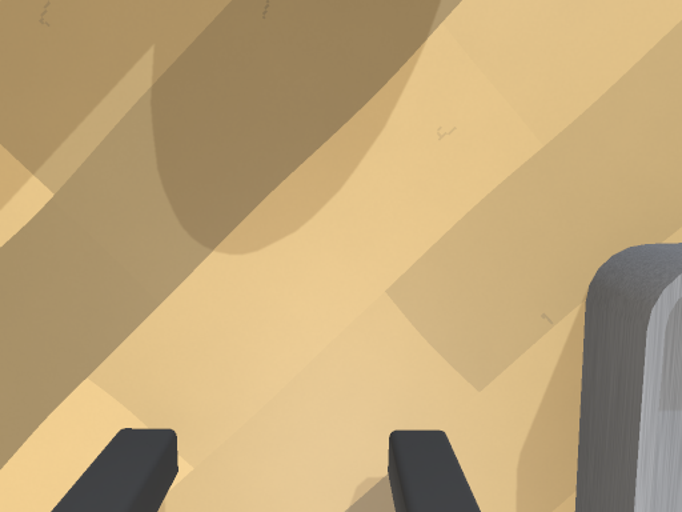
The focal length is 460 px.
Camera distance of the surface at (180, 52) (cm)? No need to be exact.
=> 10
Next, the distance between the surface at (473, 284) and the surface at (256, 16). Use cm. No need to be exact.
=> 8
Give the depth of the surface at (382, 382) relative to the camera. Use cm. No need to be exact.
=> 11
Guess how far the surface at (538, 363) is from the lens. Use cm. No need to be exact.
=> 11
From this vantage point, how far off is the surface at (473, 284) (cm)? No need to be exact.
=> 11
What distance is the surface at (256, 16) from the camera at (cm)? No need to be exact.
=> 10
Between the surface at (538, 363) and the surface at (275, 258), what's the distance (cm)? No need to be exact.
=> 7
